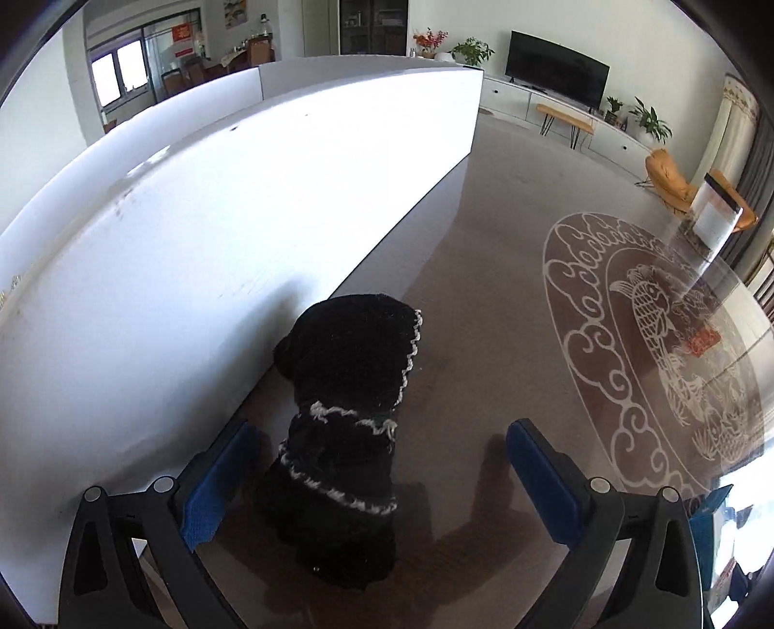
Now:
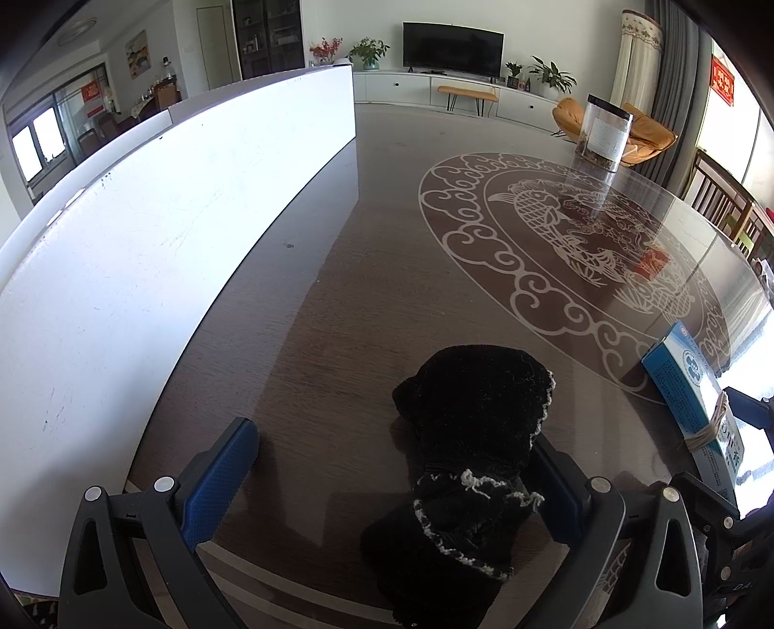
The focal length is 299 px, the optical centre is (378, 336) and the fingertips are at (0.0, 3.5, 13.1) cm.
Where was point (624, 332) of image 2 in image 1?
[688, 484]
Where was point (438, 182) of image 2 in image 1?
[562, 248]
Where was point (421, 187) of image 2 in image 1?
[545, 251]
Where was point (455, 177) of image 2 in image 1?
[579, 245]
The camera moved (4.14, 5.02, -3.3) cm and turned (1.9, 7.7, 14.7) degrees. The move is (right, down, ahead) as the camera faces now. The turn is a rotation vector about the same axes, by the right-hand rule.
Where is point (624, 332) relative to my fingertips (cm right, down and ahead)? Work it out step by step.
Same point in image 1: (688, 484)
Lens distortion: too large to triangulate
Estimated depth ≈ 15.2 cm
Right of the camera ≈ 16.7 cm
Down from the camera ≈ -0.3 cm
Offset = (right, down, depth) - fingertips = (16.7, -0.3, 15.2) - (0.0, 3.5, 13.1) = (16.7, -3.8, 2.1) cm
Between the fingers? no
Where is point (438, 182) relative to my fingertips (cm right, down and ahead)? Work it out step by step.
Same point in image 1: (562, 248)
Lens distortion: too large to triangulate
Estimated depth ≈ 25.4 cm
Right of the camera ≈ 5.7 cm
Down from the camera ≈ -14.7 cm
Offset = (right, down, depth) - fingertips = (5.7, -14.7, 25.4) - (0.0, 3.5, 13.1) = (5.7, -18.2, 12.3) cm
Between the fingers? no
